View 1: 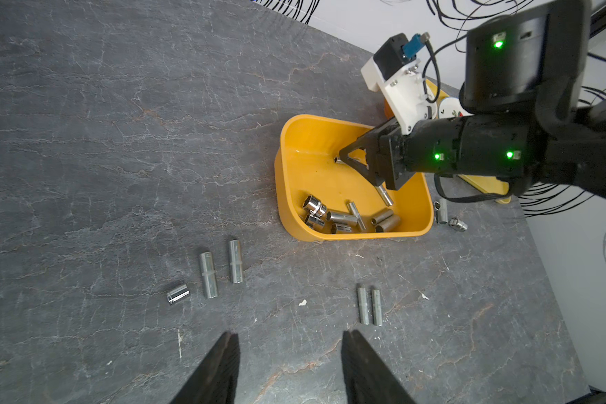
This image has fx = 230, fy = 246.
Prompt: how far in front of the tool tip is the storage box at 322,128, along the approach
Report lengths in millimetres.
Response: 294 millimetres

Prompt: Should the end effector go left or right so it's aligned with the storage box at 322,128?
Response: right

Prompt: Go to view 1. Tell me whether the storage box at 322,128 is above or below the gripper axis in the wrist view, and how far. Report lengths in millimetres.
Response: up by 32 millimetres

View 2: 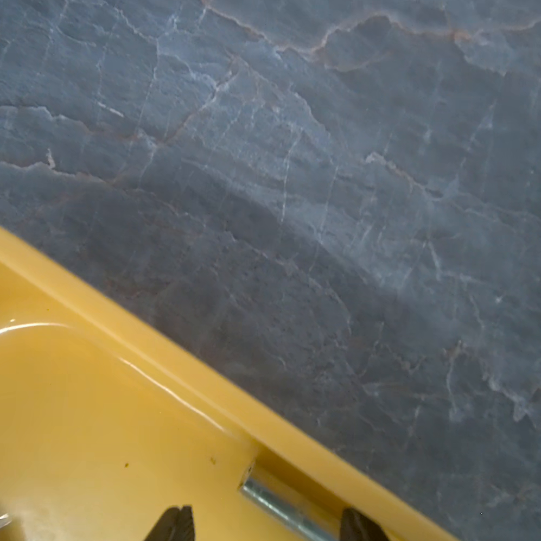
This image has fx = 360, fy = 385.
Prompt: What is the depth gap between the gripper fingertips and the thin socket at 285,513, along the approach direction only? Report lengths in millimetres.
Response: 22 millimetres

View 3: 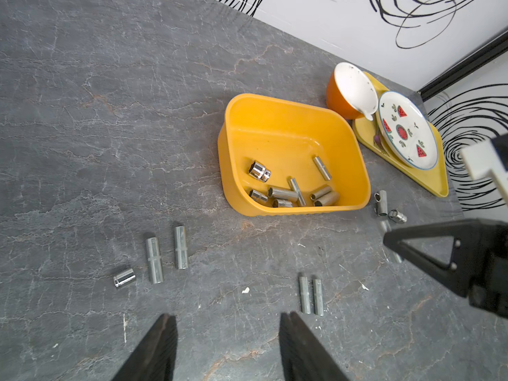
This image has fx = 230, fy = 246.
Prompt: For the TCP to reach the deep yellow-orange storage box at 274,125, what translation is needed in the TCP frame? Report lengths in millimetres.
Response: right by 81 millimetres; up by 3 millimetres; forward by 336 millimetres

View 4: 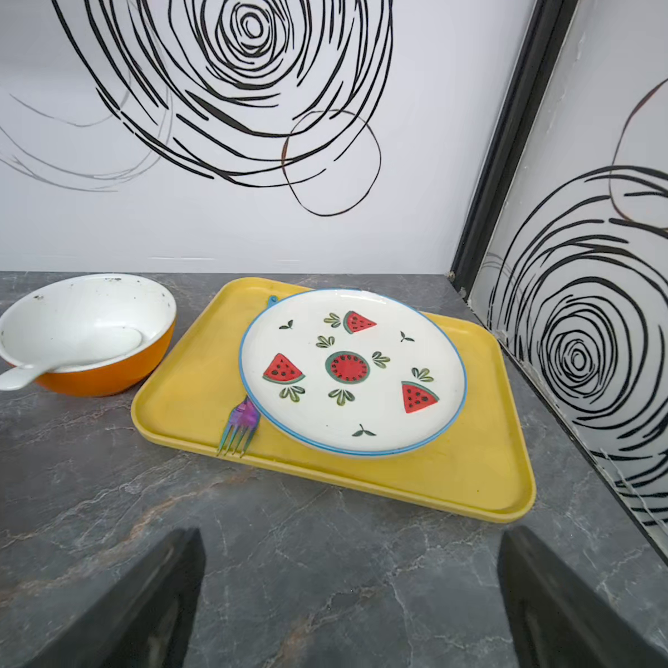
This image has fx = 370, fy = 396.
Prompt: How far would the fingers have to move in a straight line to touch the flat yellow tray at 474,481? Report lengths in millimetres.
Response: 217 millimetres

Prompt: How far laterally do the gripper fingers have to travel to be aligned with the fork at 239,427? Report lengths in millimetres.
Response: left by 88 millimetres

